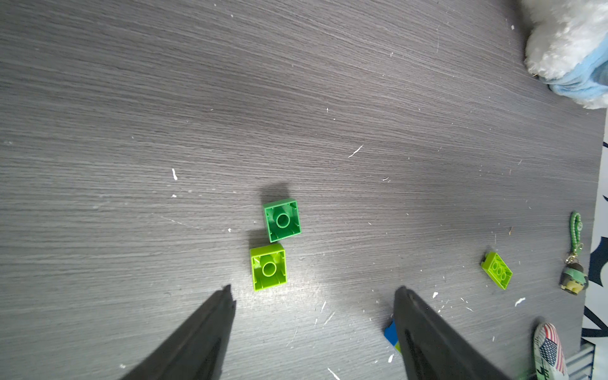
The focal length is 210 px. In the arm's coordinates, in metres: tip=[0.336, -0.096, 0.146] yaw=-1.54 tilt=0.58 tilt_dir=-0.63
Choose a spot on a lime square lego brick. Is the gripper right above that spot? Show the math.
Lime square lego brick: pixel (269, 265)
Where the gripper would land: (261, 233)
Error right in the image: about 0.005 m
Error up in the image: about -0.028 m
Image right, in the arm's axes = (cos(yaw), sin(yaw)) = (cos(-1.54), sin(-1.54)) = (0.031, -1.000)
Image up, in the arm's axes = (-sin(yaw), cos(yaw)) = (1.000, 0.031)
Move = error right * image right + error up * image up = 0.005 * (0.031, -1.000) + (-0.028) * (1.000, 0.031) = (-0.028, -0.006) m
New position = tip + move = (0.336, -0.096) + (-0.028, -0.006) = (0.308, -0.102) m
Length of the move = sqrt((-0.028)^2 + (-0.006)^2) = 0.029 m
Lined up (within 0.02 m)? 0.029 >= 0.02, so no
